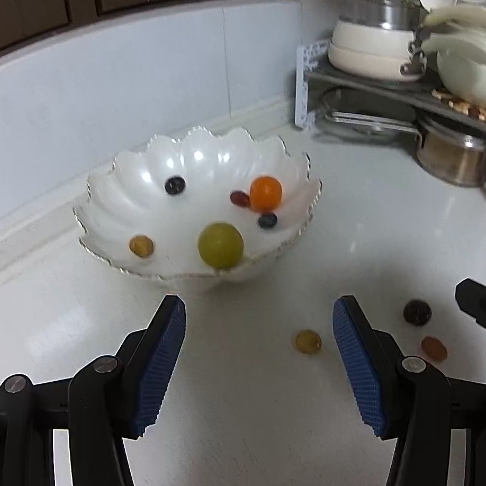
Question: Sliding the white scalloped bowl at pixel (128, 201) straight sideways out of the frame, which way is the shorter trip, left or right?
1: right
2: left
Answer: 2

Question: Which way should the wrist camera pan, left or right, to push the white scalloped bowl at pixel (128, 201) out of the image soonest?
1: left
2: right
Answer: 2

